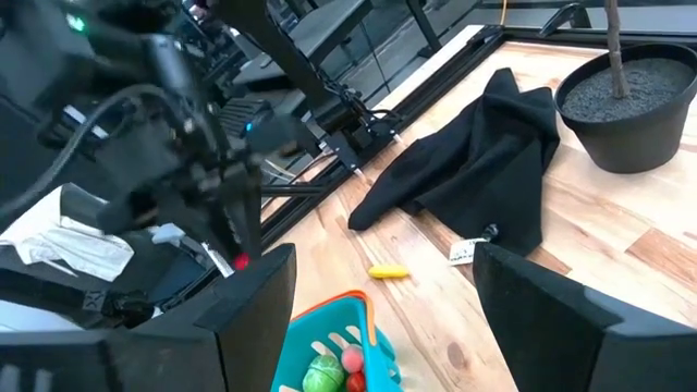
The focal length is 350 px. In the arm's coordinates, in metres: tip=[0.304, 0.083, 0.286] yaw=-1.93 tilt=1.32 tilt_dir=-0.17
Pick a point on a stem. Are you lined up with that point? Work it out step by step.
Stem: pixel (621, 87)
Where the gripper would land if lowered vertically: below the picture
Offset right in the picture ≈ 0.182 m
Offset up in the picture ≈ 0.283 m
Picture right, in the arm's axes = (cos(yaw), sin(yaw)) = (cos(-1.93), sin(-1.93)) = (-0.352, -0.936)
Picture up, in the arm's axes = (-sin(yaw), cos(yaw)) = (0.936, -0.352)
Move = offset right × picture right + offset up × picture up = 0.182 × (-0.352, -0.936) + 0.283 × (0.936, -0.352) = (0.201, -0.270) m
Target = tip + move = (0.304, 0.083) + (0.201, -0.270) = (0.505, -0.187) m
Distance to move = √(0.201² + (-0.270)²) = 0.337 m
Lined up (within 0.02 m)? 0.337 ≥ 0.02, so no
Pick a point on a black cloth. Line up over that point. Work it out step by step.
Black cloth: pixel (465, 174)
Where the gripper would land if lowered vertically: below the picture
Offset right in the picture ≈ -0.003 m
Offset up in the picture ≈ 0.338 m
Picture right, in the arm's axes = (cos(yaw), sin(yaw)) = (cos(-1.93), sin(-1.93)) = (-0.352, -0.936)
Picture up, in the arm's axes = (-sin(yaw), cos(yaw)) = (0.936, -0.352)
Move = offset right × picture right + offset up × picture up = -0.003 × (-0.352, -0.936) + 0.338 × (0.936, -0.352) = (0.317, -0.116) m
Target = tip + move = (0.304, 0.083) + (0.317, -0.116) = (0.621, -0.033) m
Distance to move = √(0.317² + (-0.116)²) = 0.338 m
Lined up before the move (within 0.02 m)? 0.338 ≥ 0.02, so no
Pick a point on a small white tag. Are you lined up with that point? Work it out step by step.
Small white tag: pixel (463, 248)
Where the gripper would land if lowered vertically: below the picture
Offset right in the picture ≈ -0.047 m
Offset up in the picture ≈ 0.248 m
Picture right, in the arm's axes = (cos(yaw), sin(yaw)) = (cos(-1.93), sin(-1.93)) = (-0.352, -0.936)
Picture up, in the arm's axes = (-sin(yaw), cos(yaw)) = (0.936, -0.352)
Move = offset right × picture right + offset up × picture up = -0.047 × (-0.352, -0.936) + 0.248 × (0.936, -0.352) = (0.249, -0.043) m
Target = tip + move = (0.304, 0.083) + (0.249, -0.043) = (0.553, 0.040) m
Distance to move = √(0.249² + (-0.043)²) = 0.253 m
Lined up (within 0.02 m)? 0.253 ≥ 0.02, so no
